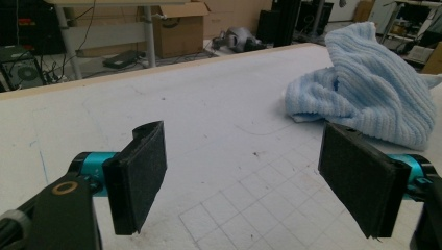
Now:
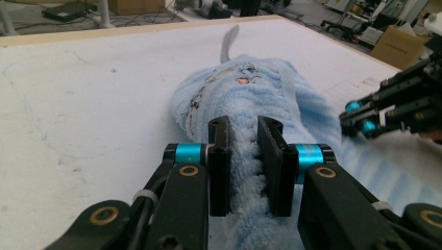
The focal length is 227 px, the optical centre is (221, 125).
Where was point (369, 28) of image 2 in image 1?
[416, 47]
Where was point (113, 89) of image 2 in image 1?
[163, 113]
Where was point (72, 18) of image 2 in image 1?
[125, 64]
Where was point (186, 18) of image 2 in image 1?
[222, 55]
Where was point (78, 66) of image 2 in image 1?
[136, 96]
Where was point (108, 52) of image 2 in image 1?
[159, 84]
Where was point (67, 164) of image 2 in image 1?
hidden
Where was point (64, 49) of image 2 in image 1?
[124, 84]
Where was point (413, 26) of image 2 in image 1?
out of view
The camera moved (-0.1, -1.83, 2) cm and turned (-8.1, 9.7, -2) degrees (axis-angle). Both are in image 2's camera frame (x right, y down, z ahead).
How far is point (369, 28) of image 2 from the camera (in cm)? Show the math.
Match in image 1: (416, 47)
Lens distortion: small
Corrected for the turn = (416, 47) rotated by (8.1, -9.7, 2) degrees = (368, 27)
Parallax in x = 368 − 369 = -1 px, too small to triangulate
Depth ≈ 296.1 cm
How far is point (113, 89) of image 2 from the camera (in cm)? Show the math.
Match in image 1: (163, 113)
Lens distortion: small
Corrected for the turn = (163, 113) rotated by (8.1, -9.7, 2) degrees = (119, 76)
Parallax in y = 76 − 89 = -13 px
Pixels from centre = 76 − 125 = -49 px
Depth = (focal length × move down − pixels from centre × move ahead) ÷ parallax = (227 × (-1.83) − (-49) × 2) ÷ (-13) = (-415.41 − (-98)) ÷ (-13) = -317.41 ÷ (-13) = 24.4 cm
